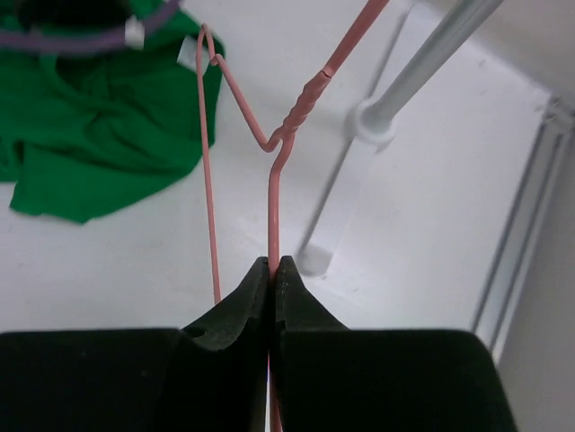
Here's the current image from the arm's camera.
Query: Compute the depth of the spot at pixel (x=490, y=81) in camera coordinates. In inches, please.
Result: 19.0 inches.
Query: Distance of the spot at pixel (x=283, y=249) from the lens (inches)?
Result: Maybe 15.1 inches.
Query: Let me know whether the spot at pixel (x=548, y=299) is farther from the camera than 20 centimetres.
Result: Yes
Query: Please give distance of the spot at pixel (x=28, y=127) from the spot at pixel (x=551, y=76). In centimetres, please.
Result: ~66.4 centimetres
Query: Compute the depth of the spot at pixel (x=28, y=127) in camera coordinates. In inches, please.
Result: It's roughly 12.5 inches from the lens.
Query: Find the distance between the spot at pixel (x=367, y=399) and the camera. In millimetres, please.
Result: It's about 30 millimetres away.
